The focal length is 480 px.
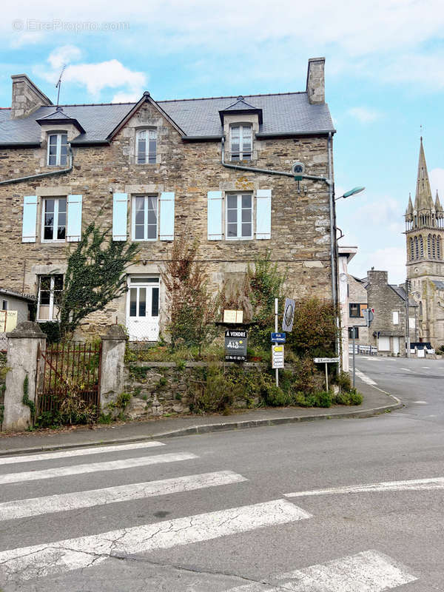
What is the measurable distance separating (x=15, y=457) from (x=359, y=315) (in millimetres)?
15652

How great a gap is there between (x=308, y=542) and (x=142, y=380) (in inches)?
295

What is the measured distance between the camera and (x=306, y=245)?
54.6 ft

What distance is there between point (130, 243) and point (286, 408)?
336 inches

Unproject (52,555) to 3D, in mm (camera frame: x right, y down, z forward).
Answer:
(-1283, 1969, 3605)

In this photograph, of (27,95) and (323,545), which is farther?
(27,95)

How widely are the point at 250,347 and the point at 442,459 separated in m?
8.51

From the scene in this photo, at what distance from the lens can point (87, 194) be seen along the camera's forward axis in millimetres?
17453

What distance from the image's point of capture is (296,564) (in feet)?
11.2

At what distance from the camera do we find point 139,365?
10820 mm

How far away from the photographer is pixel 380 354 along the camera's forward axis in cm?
5497

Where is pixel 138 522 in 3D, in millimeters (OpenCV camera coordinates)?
(-750, 2025, 4242)

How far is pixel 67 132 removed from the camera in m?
17.8

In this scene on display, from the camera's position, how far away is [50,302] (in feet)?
56.3

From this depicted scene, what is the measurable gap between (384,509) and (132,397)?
278 inches

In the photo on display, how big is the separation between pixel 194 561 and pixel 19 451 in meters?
5.36

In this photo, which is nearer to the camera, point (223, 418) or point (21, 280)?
point (223, 418)

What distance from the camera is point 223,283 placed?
16734 mm

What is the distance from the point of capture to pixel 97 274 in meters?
17.0

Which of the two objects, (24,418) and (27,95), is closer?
(24,418)

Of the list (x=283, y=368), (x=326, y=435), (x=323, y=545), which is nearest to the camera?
(x=323, y=545)

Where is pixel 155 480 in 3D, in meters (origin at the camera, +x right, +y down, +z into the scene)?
(-0.78, 2.18, 5.62)

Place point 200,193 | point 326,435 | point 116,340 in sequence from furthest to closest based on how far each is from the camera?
point 200,193, point 116,340, point 326,435
